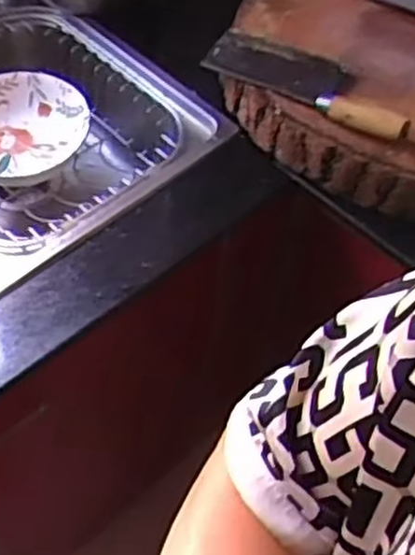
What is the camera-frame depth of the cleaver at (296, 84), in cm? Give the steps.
Edges: (216, 41), (409, 123)
True size across the line of sight ≈ 22.5 cm
Size in pixels = √((409 − 216)² + (123 − 41)²) = 210 px
Focal length ≈ 750 px
Depth = focal length × true size / size in pixels = 750 × 22.5 / 210 = 80.4 cm
